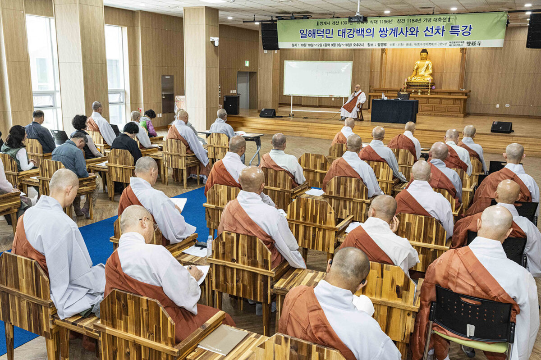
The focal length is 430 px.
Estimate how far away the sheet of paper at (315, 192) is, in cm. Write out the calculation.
Edge pixels: (306, 190), (323, 193)
Physical size ≈ 21.1 cm
Size in pixels = √((323 − 306)² + (193 − 190)²) = 17 px
Depth = focal length × physical size ÷ size in pixels = 430 × 21.1 ÷ 17 = 533.7 cm
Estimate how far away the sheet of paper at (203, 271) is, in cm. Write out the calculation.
Edge pixels: (183, 266), (209, 266)
Physical size ≈ 18.4 cm
Size in pixels = 209 − 183 = 26 px
Depth = focal length × physical size ÷ size in pixels = 430 × 18.4 ÷ 26 = 304.3 cm
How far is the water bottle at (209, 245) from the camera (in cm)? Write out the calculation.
Edge pixels: (210, 235), (208, 256)
Physical size ≈ 16.6 cm
Size in pixels = √((210 − 208)² + (256 − 235)²) = 21 px
Depth = focal length × physical size ÷ size in pixels = 430 × 16.6 ÷ 21 = 339.9 cm
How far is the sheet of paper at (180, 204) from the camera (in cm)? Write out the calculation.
Edge pixels: (169, 198), (187, 198)
Physical size ≈ 17.5 cm
Size in pixels = 187 − 169 = 18 px
Depth = focal length × physical size ÷ size in pixels = 430 × 17.5 ÷ 18 = 418.1 cm
